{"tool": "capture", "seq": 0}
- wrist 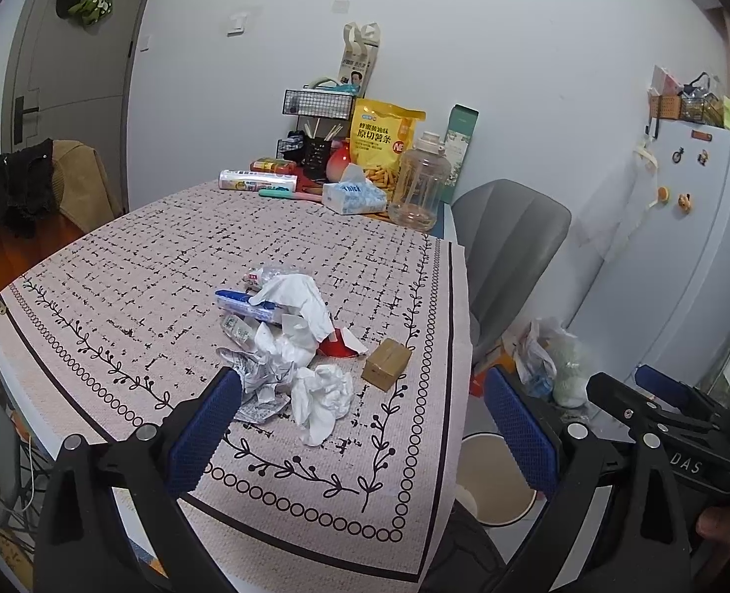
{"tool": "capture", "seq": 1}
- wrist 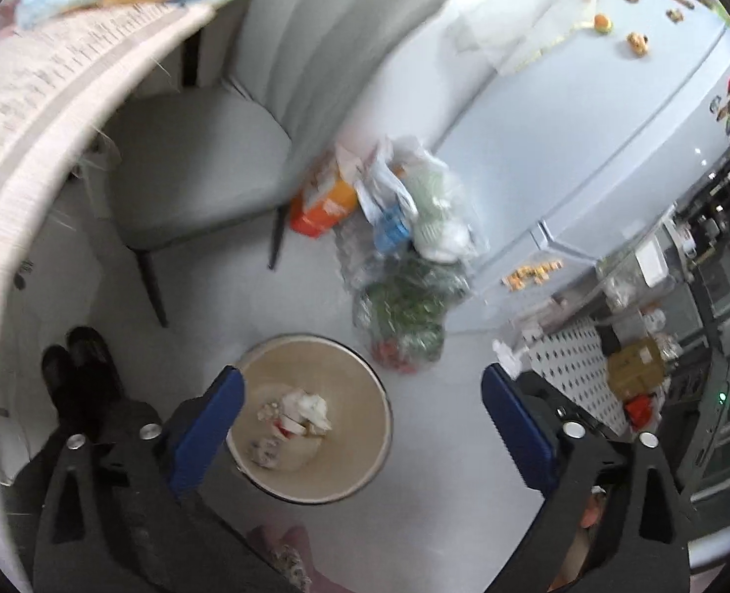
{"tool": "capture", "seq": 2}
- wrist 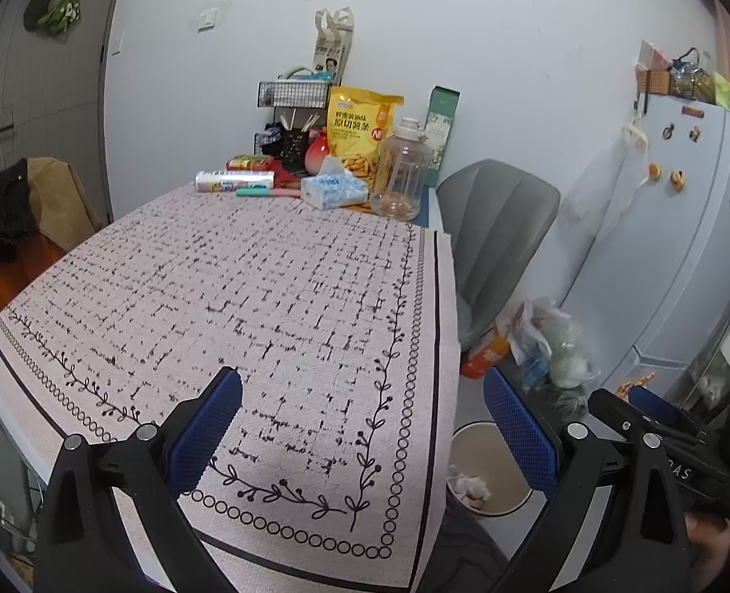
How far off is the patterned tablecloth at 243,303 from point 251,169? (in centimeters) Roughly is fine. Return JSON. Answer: {"answer_cm": 47}
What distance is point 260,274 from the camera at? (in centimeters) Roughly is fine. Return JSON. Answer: {"answer_cm": 42}
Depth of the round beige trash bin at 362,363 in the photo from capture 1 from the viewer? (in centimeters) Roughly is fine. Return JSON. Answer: {"answer_cm": 45}
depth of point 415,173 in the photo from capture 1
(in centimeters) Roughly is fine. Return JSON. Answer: {"answer_cm": 78}
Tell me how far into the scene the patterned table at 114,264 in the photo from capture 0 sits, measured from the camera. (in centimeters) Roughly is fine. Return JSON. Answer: {"answer_cm": 35}
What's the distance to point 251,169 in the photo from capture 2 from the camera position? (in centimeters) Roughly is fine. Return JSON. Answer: {"answer_cm": 68}
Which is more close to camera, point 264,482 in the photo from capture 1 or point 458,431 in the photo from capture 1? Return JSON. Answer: {"answer": "point 264,482 in the photo from capture 1"}
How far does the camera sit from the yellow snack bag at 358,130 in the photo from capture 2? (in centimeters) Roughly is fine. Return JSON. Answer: {"answer_cm": 73}
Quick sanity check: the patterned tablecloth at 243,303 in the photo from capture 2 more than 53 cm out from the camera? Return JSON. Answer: {"answer": false}
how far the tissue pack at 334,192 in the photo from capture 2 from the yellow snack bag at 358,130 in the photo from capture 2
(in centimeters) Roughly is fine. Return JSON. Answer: {"answer_cm": 24}
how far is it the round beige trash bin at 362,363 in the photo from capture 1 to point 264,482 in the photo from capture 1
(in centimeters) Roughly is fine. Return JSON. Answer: {"answer_cm": 23}
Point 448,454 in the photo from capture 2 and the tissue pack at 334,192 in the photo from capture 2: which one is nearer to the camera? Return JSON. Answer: {"answer": "point 448,454 in the photo from capture 2"}
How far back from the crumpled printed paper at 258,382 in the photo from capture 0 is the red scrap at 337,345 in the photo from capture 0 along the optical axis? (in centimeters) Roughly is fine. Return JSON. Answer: {"answer_cm": 10}
